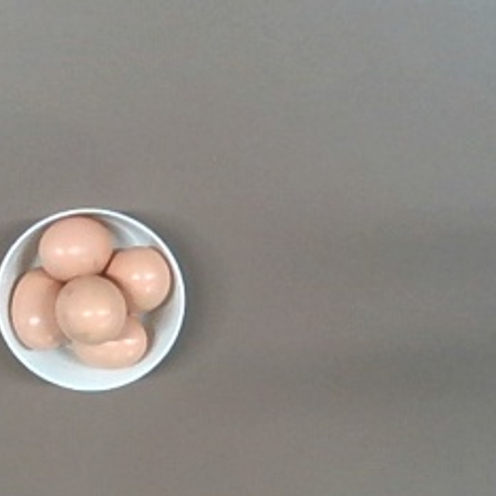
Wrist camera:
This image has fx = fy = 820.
To describe the top egg at pixel <77, 242> compared to the white bowl at pixel <58, 367> in real life, which word is accurate, smaller or bigger?
(A) bigger
(B) smaller

B

To protect a centred gripper from the white bowl at pixel <58, 367>, on which side should a bumper pad go, right or left?
(A) right
(B) left

B

Would the claim that the white bowl at pixel <58, 367> is larger than the top egg at pixel <77, 242> be incorrect for the real objects?
(A) yes
(B) no

B

